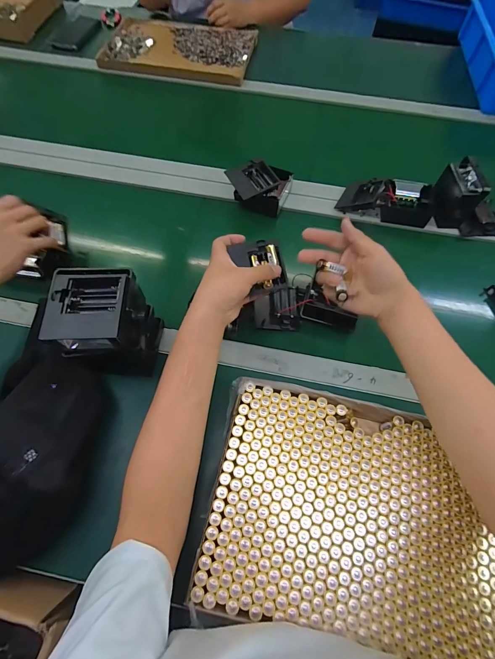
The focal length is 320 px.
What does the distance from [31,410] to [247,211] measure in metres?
0.50

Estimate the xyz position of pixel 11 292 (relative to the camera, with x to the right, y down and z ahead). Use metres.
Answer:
(-0.488, -0.077, 0.671)

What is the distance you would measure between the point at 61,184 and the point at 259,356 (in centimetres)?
69.1

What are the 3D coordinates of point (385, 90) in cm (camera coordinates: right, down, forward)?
(48.2, -83.8, 113.3)

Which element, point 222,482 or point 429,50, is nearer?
point 222,482

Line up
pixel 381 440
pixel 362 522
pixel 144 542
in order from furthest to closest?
pixel 381 440
pixel 362 522
pixel 144 542

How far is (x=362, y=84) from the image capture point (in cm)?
115.2

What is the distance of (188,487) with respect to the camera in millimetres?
384

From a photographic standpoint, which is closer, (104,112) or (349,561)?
(349,561)

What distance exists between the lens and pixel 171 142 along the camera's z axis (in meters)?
1.15

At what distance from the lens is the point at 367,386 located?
0.48 meters

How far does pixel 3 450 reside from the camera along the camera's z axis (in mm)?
377

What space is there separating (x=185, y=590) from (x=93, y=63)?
115.9 cm

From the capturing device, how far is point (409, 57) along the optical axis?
1045 mm

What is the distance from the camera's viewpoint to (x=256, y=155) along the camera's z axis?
1178mm

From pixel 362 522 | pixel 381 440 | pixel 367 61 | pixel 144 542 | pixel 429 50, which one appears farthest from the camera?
pixel 367 61

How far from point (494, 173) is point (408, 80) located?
18.80 inches

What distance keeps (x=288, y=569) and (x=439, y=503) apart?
192 mm

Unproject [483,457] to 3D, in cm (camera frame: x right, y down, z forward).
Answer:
(24.6, 13.4, 33.8)

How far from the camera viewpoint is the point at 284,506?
37.9 centimetres

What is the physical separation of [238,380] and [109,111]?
3.435 feet

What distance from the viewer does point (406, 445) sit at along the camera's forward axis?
1.332ft

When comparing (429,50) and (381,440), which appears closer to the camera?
(381,440)
